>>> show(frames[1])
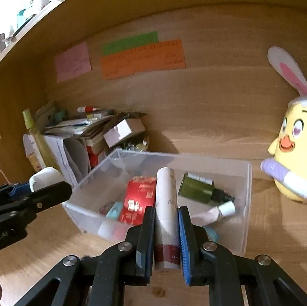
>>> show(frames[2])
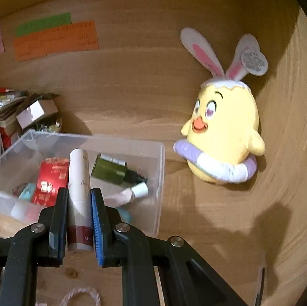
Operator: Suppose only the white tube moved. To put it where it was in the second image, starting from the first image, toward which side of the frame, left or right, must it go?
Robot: left
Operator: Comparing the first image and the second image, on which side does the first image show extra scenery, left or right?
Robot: left
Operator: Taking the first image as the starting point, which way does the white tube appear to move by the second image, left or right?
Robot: left
